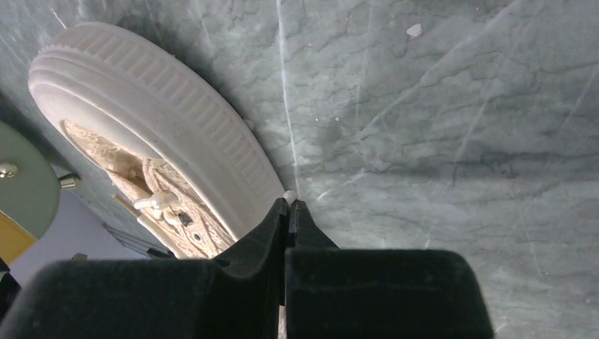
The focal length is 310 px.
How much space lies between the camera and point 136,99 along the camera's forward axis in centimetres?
13.2

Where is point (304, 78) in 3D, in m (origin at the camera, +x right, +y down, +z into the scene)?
(0.000, -0.037, 0.125)

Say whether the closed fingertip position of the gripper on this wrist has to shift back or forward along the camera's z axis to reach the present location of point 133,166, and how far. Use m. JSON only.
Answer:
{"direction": "forward", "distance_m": 0.039}

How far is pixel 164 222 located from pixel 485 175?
0.576 feet

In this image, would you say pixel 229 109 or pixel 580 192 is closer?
pixel 580 192

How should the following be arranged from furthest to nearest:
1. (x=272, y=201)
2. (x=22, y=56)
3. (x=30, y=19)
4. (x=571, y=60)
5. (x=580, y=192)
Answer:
1. (x=22, y=56)
2. (x=30, y=19)
3. (x=272, y=201)
4. (x=580, y=192)
5. (x=571, y=60)

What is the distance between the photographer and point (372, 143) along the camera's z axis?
129 mm

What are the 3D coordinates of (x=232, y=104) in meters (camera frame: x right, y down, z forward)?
(-0.038, -0.033, 0.159)

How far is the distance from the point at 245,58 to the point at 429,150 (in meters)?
0.09

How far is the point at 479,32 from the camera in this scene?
0.274 ft

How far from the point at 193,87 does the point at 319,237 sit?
0.09m

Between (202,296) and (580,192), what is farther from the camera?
(580,192)

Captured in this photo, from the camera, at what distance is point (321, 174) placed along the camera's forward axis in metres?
0.16

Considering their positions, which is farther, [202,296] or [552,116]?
[552,116]

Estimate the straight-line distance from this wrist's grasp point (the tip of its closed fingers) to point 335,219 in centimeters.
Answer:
4.2

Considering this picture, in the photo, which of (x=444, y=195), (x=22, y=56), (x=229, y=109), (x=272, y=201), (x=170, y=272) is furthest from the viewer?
(x=22, y=56)

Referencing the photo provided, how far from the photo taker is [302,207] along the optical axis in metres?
0.13

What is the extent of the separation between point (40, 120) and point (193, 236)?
0.33m

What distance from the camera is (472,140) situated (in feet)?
0.35

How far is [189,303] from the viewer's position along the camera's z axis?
31 millimetres

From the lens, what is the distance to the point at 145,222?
197 mm

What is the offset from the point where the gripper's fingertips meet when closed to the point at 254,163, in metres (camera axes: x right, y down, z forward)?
(-0.021, -0.021, 0.014)

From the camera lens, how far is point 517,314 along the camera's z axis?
0.510 ft

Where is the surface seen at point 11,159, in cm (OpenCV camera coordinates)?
(-37.5, -1.0, 38.7)

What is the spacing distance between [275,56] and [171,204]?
0.312ft

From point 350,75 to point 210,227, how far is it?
10.5 cm

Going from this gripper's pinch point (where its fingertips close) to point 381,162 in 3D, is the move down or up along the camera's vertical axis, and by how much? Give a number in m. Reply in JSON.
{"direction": "up", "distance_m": 0.021}
